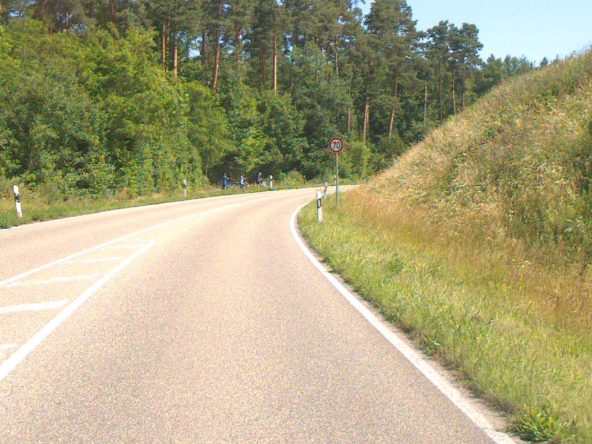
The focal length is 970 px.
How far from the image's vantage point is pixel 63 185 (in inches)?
1854

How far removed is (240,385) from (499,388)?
72.5 inches

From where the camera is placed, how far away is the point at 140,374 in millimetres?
7479

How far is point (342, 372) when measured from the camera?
25.5ft

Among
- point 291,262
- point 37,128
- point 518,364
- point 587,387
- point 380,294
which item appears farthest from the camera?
point 37,128

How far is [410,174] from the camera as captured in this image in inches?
1500

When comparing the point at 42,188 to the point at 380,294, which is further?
the point at 42,188

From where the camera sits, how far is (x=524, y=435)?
6.04 m

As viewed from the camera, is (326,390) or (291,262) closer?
(326,390)

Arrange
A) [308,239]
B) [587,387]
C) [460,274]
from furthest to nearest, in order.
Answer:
[308,239]
[460,274]
[587,387]

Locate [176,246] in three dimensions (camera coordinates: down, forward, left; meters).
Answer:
(0.49, 20.41, 2.52)

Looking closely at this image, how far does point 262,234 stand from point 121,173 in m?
31.2

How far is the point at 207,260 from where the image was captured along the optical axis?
17377 millimetres

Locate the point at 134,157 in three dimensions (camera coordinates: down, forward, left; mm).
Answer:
(-3593, 56967, 9536)

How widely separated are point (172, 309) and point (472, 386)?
4.50 m

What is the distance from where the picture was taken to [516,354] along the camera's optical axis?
7.98 meters

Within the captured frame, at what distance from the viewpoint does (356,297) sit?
1264cm

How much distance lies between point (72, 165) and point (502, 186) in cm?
2871

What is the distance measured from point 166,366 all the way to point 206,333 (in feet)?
5.79

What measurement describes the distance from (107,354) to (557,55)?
3181 centimetres

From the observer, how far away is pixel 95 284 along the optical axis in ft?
43.5

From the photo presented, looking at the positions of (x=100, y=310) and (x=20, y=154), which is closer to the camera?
(x=100, y=310)

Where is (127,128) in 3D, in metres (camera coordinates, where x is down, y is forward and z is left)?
(-4.95, 53.41, 9.33)
